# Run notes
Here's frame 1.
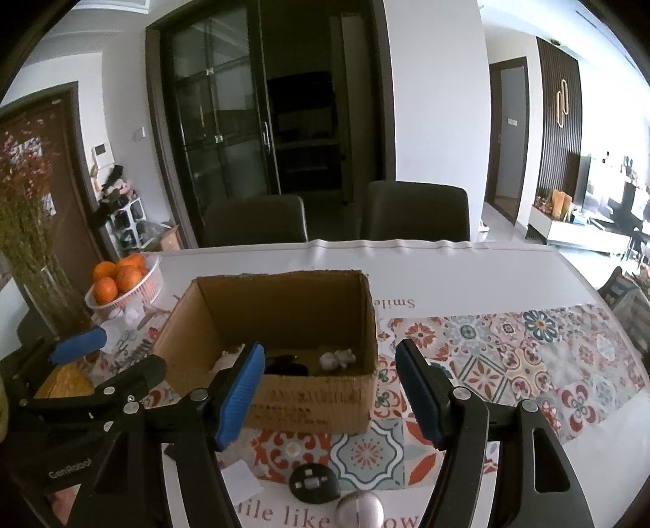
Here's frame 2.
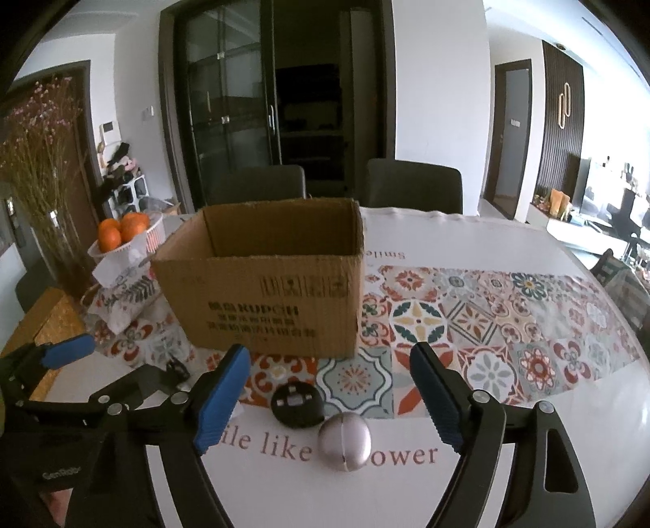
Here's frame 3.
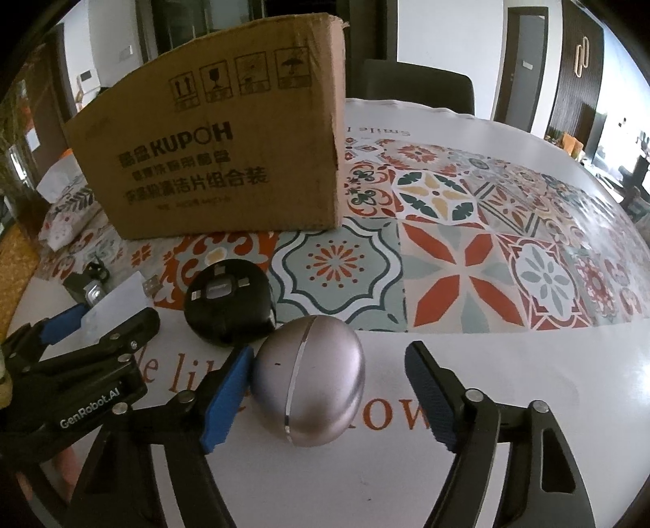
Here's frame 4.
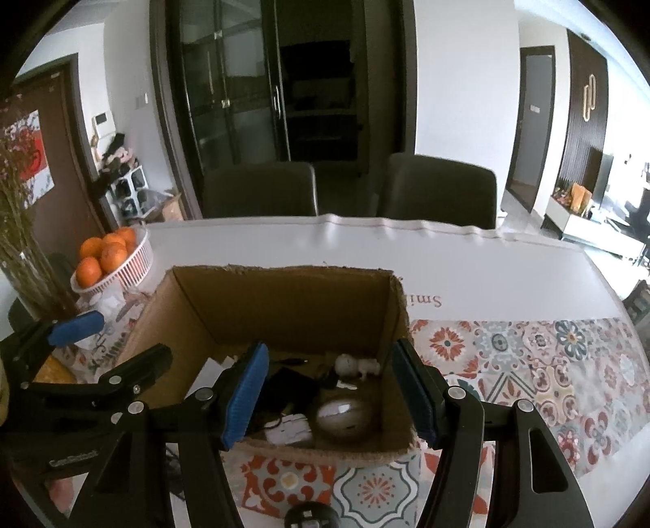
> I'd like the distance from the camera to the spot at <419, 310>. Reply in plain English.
Close to 0.370 meters.
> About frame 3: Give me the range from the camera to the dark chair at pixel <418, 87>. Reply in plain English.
0.563 meters from the camera.
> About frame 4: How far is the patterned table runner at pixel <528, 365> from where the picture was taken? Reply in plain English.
0.269 meters, roughly.
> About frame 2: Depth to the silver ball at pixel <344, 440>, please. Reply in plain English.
Maybe 0.195 meters.
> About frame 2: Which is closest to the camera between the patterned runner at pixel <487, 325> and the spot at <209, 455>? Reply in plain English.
The spot at <209, 455>, by the look of it.
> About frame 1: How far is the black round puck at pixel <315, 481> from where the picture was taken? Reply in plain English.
0.207 meters from the camera.
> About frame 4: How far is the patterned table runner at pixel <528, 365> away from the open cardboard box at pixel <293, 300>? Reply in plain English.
About 0.350 meters, straight-line.
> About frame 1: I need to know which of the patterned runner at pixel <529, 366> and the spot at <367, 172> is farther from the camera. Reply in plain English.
Farther: the spot at <367, 172>
